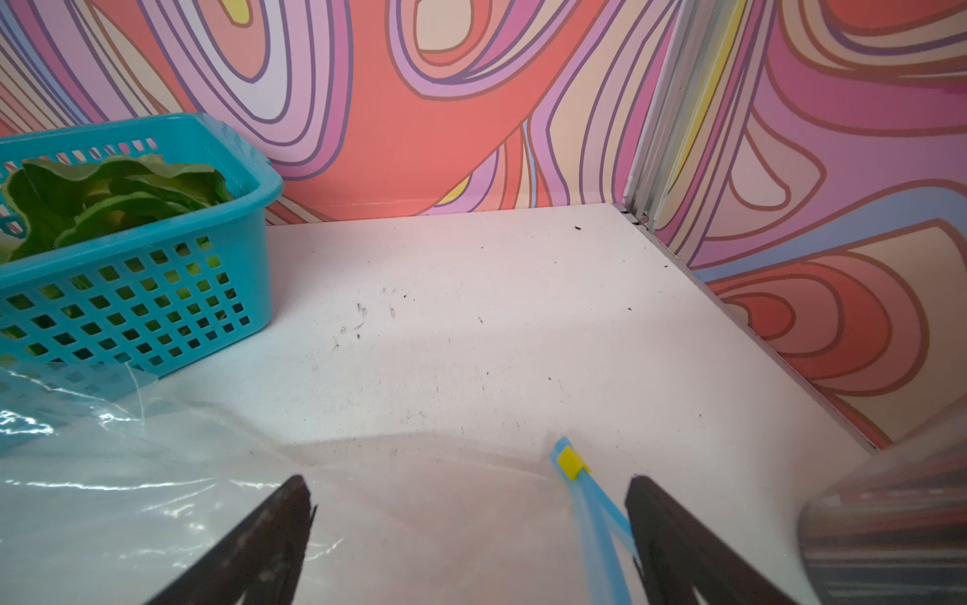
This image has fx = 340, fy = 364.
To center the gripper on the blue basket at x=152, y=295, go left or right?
left
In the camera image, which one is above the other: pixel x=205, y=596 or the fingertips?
the fingertips
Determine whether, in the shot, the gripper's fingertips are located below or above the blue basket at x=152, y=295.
below
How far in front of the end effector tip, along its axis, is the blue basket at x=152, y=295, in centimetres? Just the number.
11.2
